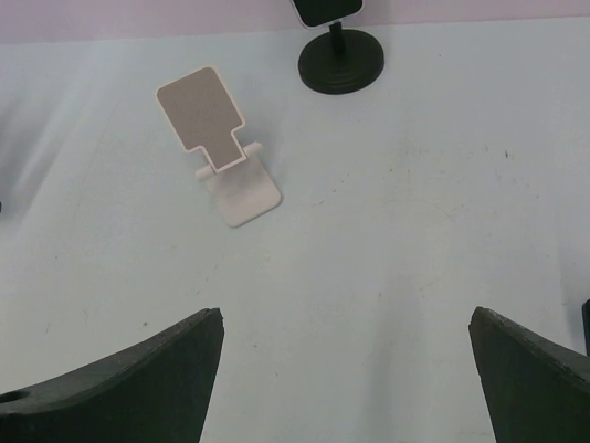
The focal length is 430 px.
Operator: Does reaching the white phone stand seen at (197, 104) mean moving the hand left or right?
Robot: left
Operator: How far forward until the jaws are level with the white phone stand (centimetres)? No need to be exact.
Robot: roughly 29 cm
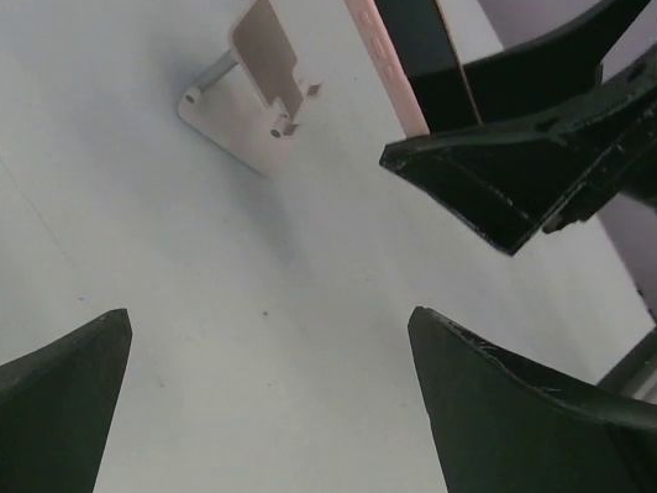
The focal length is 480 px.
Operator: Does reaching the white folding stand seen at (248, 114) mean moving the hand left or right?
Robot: left
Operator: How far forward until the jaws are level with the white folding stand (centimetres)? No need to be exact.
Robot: roughly 32 cm
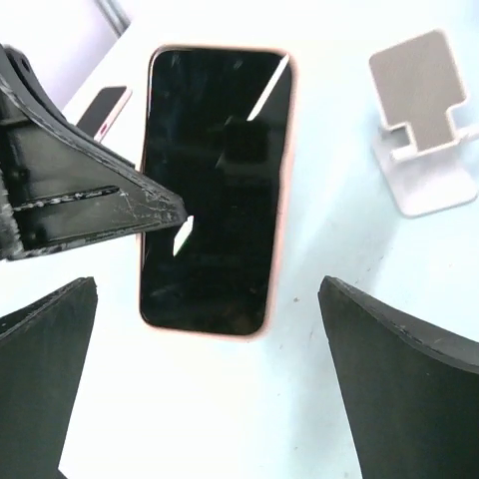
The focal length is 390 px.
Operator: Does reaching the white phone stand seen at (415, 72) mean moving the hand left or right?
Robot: right
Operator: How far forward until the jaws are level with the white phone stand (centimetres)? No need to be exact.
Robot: roughly 23 cm
